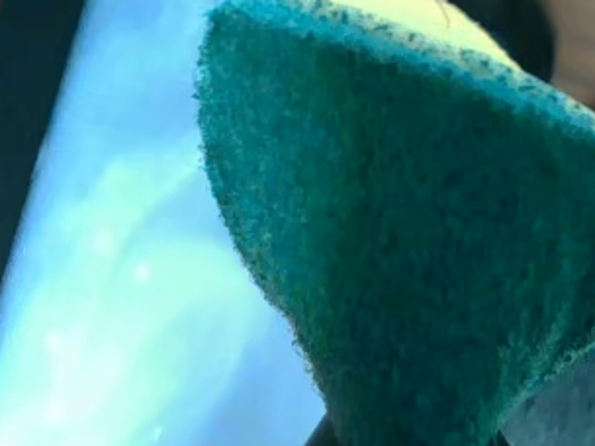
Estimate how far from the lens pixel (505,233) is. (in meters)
Approx. 0.060 m
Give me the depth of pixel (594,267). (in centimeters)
Approx. 6.0 cm
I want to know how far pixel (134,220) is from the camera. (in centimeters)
Approx. 25.6 cm
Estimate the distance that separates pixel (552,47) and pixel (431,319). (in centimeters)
Approx. 16.5 cm
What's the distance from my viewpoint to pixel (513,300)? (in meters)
Approx. 0.061 m
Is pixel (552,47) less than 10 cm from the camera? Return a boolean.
False
